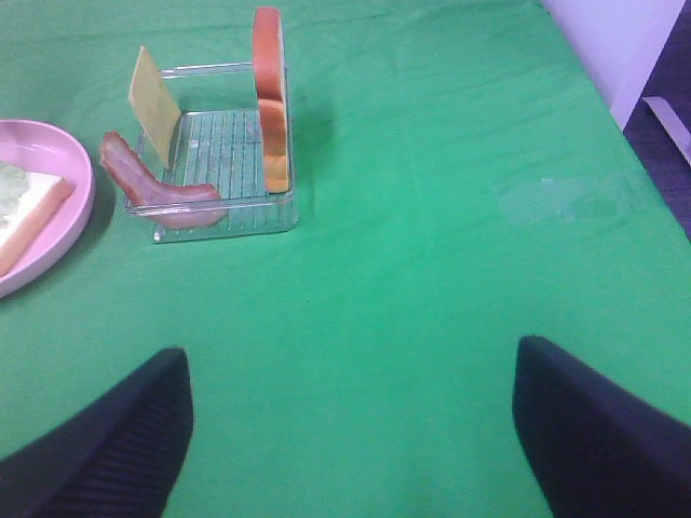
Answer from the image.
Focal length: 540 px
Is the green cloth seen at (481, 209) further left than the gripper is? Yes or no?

no

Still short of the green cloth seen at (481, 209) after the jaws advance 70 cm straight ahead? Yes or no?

no

